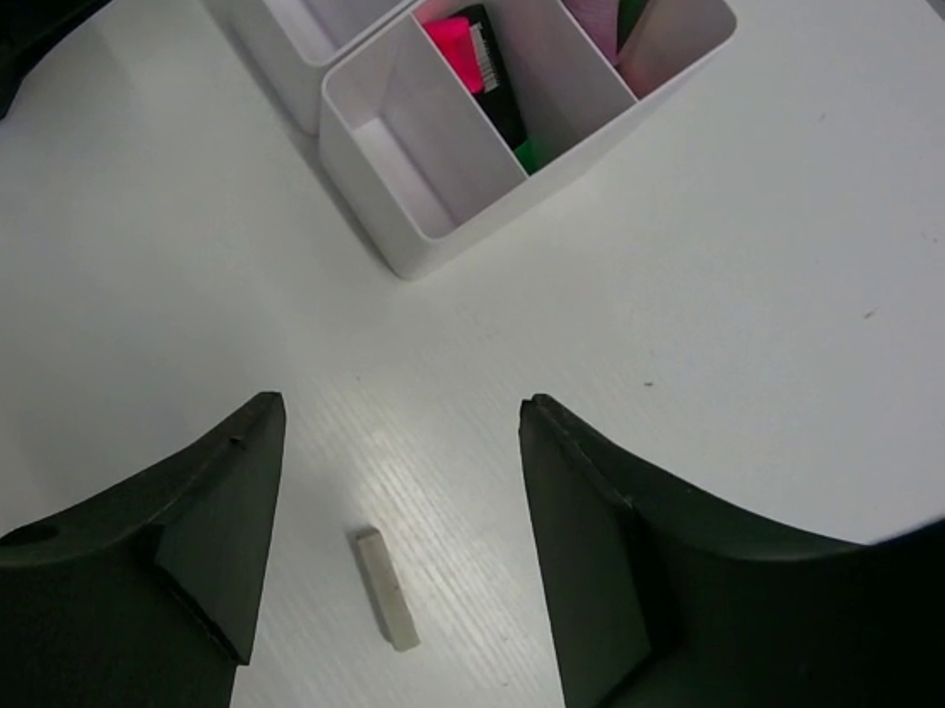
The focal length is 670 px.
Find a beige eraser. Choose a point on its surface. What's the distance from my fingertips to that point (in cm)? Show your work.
Where the fingertips would meet: at (400, 406), depth ≈ 14.9 cm
Beige eraser: at (384, 588), depth ≈ 31.9 cm
Ahead = object depth - fingertip depth = 31.9 - 14.9 = 17.0 cm
Right of the fingertips ≈ -1.1 cm
Down from the fingertips ≈ 11.2 cm
Straight-line distance = √(ahead² + right² + down²) = √(17.0² + (-1.1)² + 11.2²) = 20.4 cm
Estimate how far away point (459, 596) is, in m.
0.331
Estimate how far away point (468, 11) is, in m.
0.315
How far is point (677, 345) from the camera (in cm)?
38.3
